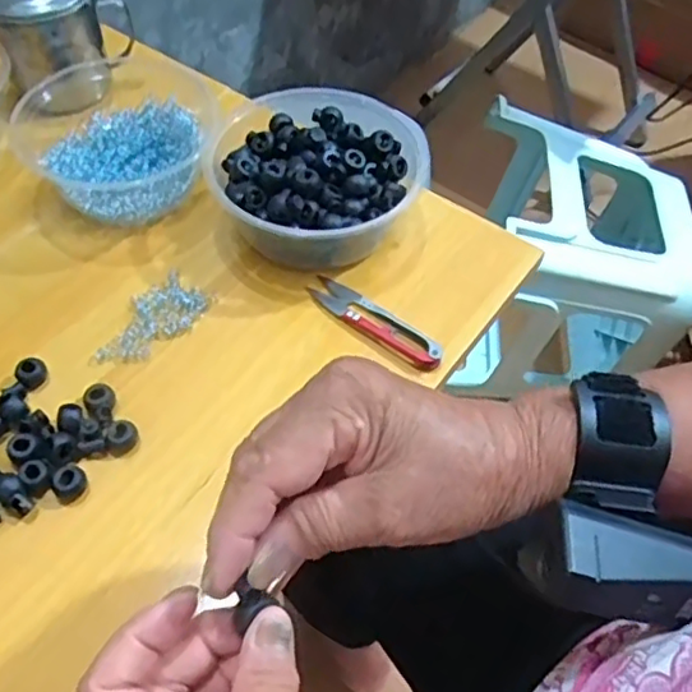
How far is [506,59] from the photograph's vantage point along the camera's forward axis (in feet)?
4.784

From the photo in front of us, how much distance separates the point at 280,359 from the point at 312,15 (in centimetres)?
82.0

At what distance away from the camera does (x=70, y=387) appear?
16.60 inches

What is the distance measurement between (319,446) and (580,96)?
1353 mm

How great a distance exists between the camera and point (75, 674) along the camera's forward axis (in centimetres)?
34.5

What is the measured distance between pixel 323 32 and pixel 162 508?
3.079 ft

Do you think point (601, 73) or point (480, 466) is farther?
point (601, 73)

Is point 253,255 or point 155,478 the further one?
point 253,255

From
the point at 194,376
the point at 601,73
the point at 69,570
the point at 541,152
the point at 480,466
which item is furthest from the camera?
the point at 601,73

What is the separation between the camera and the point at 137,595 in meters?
0.361

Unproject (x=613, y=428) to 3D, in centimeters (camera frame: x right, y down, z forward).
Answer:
(10.0, 3.1, 27.0)

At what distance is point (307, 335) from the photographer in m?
0.454

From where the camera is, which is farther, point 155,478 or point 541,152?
point 541,152

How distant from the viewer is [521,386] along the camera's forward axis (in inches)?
38.96

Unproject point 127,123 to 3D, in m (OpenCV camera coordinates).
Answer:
(-0.157, -0.160, 0.516)

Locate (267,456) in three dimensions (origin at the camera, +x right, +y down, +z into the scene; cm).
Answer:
(-2.7, 3.8, 24.9)

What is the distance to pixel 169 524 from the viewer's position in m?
0.379

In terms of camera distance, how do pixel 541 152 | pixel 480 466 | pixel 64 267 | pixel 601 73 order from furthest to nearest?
1. pixel 601 73
2. pixel 541 152
3. pixel 64 267
4. pixel 480 466

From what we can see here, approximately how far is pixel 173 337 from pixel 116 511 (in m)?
0.115

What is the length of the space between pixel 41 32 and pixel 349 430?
43.3 centimetres

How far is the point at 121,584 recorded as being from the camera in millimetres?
364

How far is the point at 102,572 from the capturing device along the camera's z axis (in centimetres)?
36.7

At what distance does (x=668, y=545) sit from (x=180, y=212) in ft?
1.253
